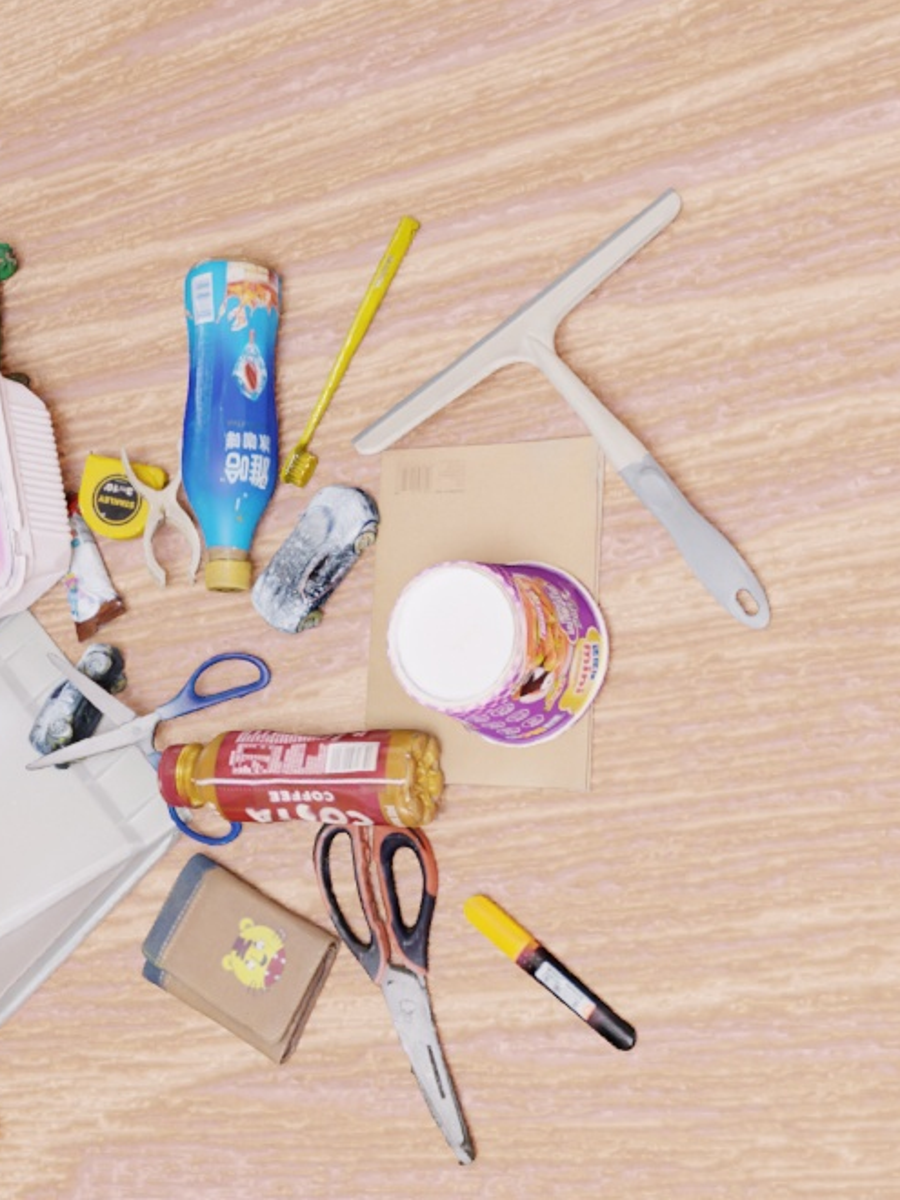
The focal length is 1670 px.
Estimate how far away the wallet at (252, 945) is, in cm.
104.7
